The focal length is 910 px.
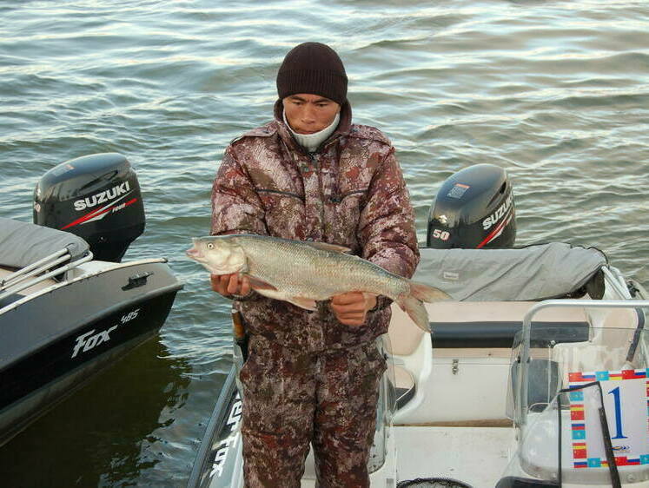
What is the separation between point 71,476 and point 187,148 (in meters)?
6.42

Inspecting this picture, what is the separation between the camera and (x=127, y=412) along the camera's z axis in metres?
6.53

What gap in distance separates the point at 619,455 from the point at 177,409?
4007 mm

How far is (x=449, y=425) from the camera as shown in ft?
16.1

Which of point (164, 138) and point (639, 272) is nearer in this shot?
point (639, 272)

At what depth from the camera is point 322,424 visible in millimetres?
3170

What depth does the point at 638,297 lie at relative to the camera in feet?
15.8

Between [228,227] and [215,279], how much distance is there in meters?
0.19

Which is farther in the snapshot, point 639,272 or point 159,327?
point 639,272

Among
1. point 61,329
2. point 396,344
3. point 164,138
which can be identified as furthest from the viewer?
point 164,138

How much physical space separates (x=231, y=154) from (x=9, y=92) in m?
11.2

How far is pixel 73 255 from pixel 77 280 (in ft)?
0.55

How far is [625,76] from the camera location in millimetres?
14438

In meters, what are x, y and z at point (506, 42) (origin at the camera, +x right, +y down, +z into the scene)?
(3.21, -3.54, 15.93)

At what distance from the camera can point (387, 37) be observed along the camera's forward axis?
1617 centimetres

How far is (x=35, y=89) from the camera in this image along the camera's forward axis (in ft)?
43.9

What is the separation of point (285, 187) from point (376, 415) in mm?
992

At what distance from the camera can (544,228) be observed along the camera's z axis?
31.0 feet

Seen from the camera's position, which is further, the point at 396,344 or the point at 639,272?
the point at 639,272

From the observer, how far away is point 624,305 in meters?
3.40

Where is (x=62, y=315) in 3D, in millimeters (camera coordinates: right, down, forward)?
(-1635, 448, 5664)

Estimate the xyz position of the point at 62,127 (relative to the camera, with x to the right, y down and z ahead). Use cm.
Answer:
(-346, -154, 1196)

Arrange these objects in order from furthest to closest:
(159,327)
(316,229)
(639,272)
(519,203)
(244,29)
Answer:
(244,29)
(519,203)
(639,272)
(159,327)
(316,229)
